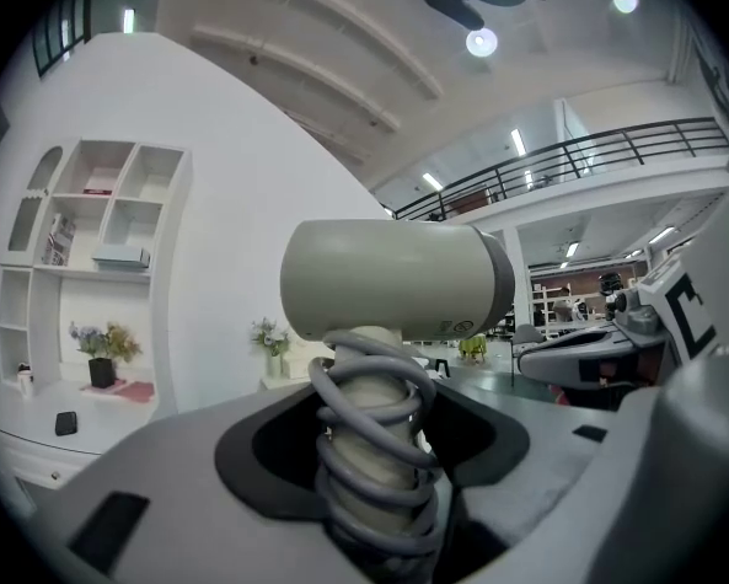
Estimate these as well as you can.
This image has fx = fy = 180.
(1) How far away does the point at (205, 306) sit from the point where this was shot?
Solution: 79.9 centimeters.
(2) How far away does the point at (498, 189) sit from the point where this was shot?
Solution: 266.7 centimeters.
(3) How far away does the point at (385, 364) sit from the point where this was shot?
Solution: 8.0 centimeters.
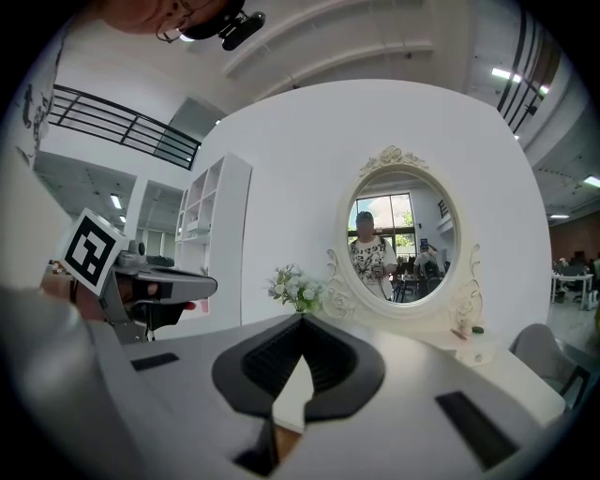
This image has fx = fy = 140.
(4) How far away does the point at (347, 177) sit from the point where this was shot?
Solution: 61.5 centimeters.
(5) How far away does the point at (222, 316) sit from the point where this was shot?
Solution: 80.8 centimeters.
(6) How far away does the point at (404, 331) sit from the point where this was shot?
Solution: 40.9 centimeters.
